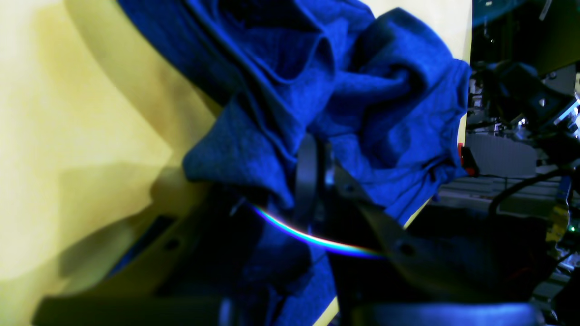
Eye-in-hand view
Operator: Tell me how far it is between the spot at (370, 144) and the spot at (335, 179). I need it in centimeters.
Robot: Around 9.8 cm
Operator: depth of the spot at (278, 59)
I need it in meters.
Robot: Around 0.105 m
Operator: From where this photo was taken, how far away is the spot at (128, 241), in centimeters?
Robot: Around 9.3 cm
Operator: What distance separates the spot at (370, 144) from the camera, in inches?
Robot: Around 7.0 in
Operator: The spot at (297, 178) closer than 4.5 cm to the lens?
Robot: No
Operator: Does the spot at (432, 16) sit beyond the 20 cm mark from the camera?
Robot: Yes
